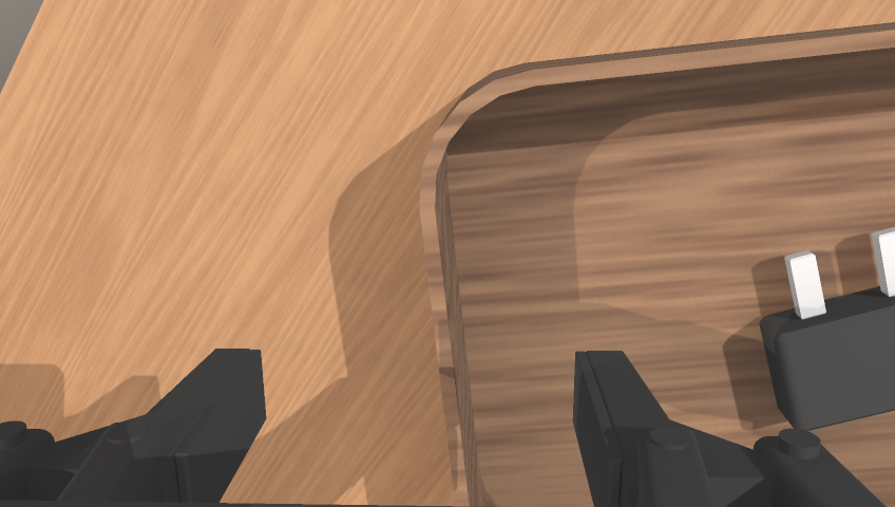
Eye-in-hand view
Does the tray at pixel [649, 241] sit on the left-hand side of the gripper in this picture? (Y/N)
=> N.
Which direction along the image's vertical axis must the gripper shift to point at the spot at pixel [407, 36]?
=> Up.
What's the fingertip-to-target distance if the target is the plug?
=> Around 12.3 centimeters.
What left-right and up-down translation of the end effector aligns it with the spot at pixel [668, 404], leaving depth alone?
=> Right by 6.5 centimeters; down by 4.5 centimeters.
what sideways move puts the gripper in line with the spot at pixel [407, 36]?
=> Left by 0.9 centimeters.
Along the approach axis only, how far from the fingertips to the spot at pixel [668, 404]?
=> Around 8.5 centimeters.
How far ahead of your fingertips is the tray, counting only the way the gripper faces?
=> Around 8.5 centimeters.
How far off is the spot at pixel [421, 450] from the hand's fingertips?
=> Around 11.0 centimeters.
